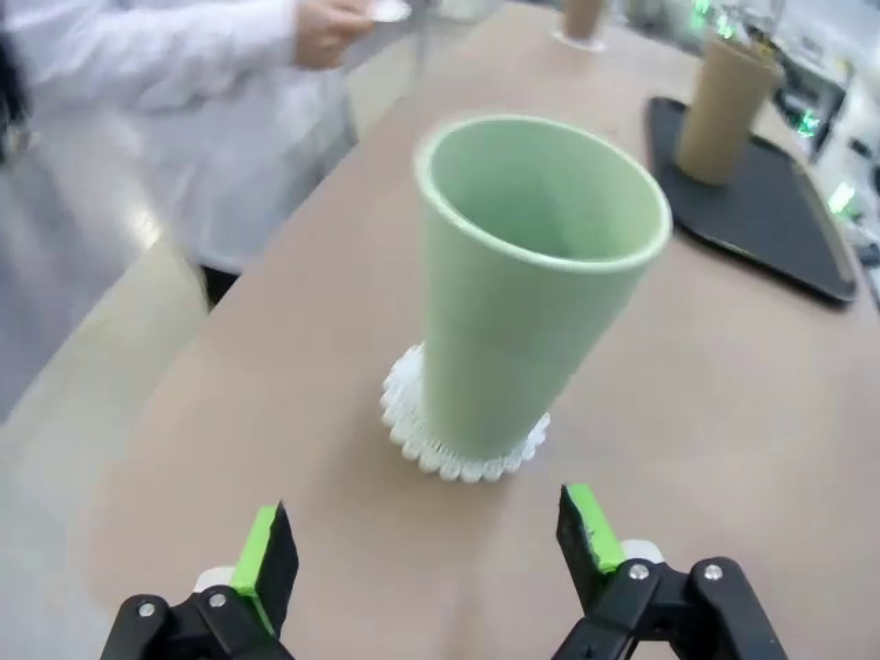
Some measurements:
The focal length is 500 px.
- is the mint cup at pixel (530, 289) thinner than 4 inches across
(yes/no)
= Yes.
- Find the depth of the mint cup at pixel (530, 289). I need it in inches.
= 5.3
